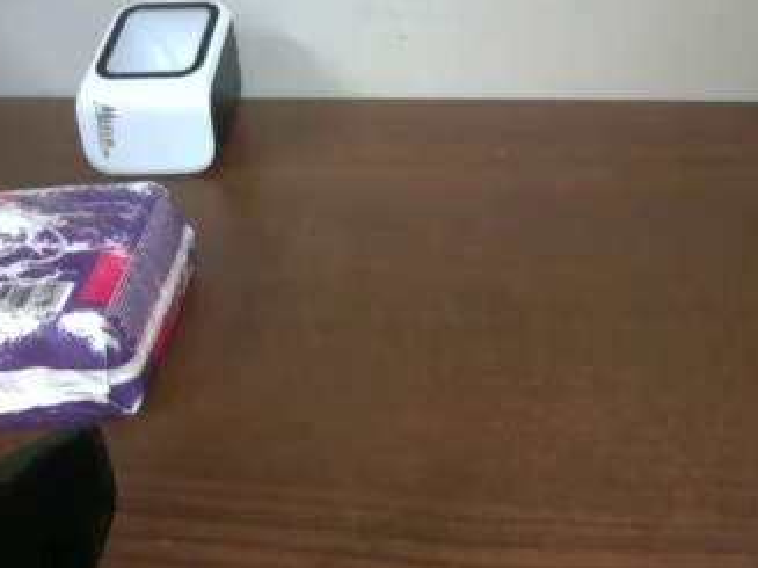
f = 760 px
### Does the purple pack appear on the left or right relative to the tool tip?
left

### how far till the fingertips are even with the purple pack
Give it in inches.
6.9

